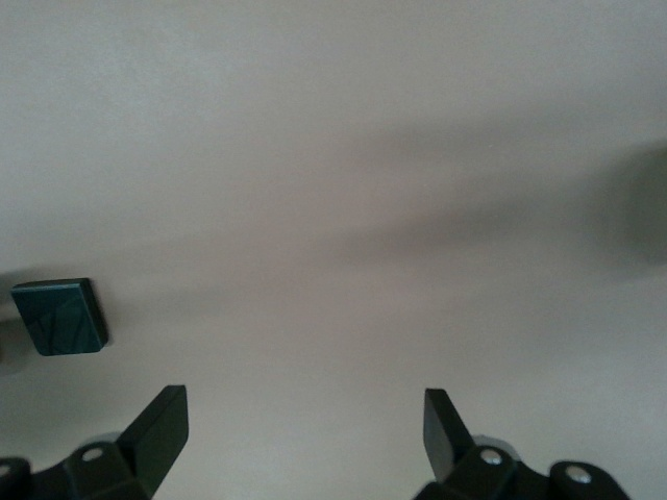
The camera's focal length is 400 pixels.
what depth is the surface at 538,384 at About 19.0 inches.
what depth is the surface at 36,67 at About 13.7 inches.
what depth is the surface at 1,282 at About 16.6 inches.
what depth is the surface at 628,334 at About 18.0 inches.
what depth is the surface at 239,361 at About 18.3 inches.
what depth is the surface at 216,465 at About 20.6 inches.
